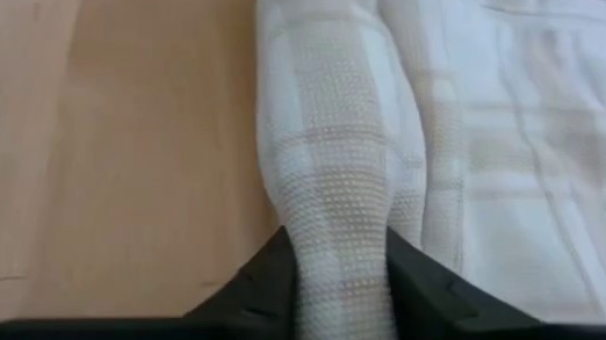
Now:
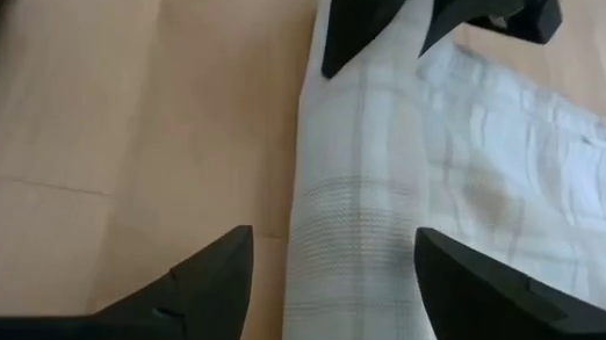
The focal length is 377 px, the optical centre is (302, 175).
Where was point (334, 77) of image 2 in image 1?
moved
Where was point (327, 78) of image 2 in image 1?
moved
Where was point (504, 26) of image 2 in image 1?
out of view
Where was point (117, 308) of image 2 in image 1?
on the gripper
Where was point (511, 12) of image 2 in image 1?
out of view
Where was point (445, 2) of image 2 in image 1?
out of view
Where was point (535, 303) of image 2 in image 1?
on the gripper
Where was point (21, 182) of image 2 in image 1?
out of view
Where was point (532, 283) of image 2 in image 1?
on the gripper
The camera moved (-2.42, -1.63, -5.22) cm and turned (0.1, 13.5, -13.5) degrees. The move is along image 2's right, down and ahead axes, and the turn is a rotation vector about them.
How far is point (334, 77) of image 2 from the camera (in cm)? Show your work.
Match in image 1: it moved, so can't triangulate
Depth by eye: about 15.5 cm
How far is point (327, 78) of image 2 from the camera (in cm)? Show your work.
Match in image 1: it moved, so can't triangulate
Depth by eye: about 15.7 cm
